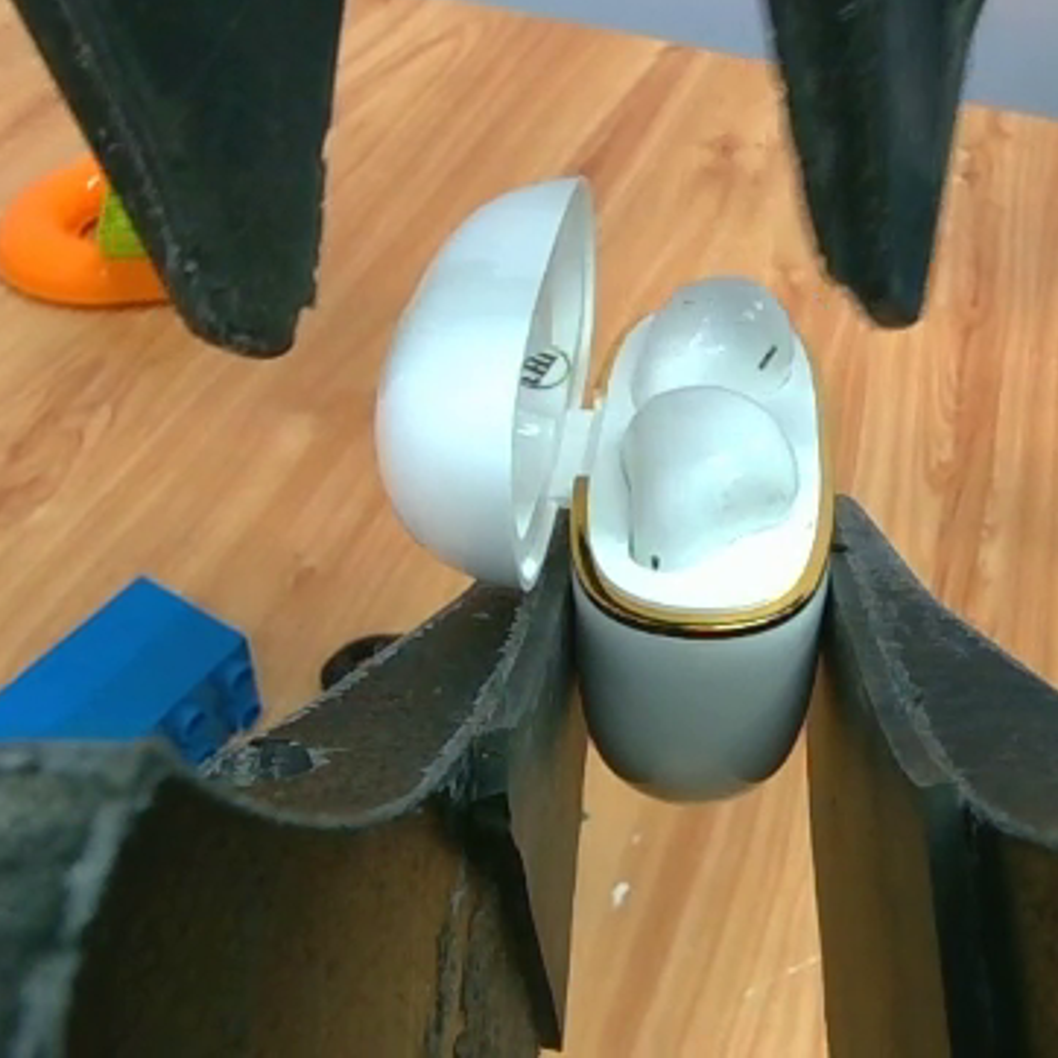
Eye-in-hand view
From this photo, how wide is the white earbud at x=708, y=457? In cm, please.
approx. 1.4 centimeters
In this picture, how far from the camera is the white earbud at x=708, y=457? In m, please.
approx. 0.102 meters
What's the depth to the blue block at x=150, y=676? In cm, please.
approx. 31.7 centimeters
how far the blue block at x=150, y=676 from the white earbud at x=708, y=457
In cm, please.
approx. 26.7 centimeters
